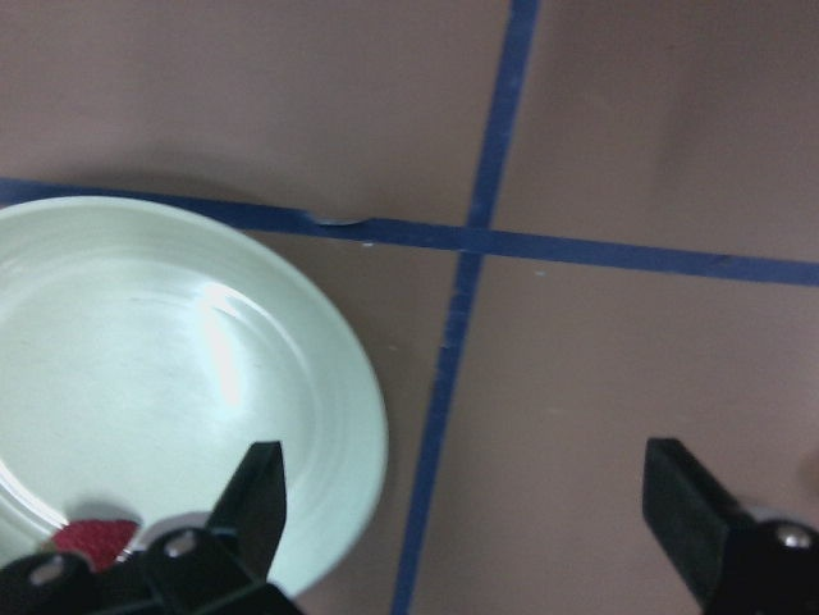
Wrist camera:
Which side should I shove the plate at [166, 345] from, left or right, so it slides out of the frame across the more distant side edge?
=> Left
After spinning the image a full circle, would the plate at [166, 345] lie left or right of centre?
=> Left
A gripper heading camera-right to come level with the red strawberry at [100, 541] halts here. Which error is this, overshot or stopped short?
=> Overshot
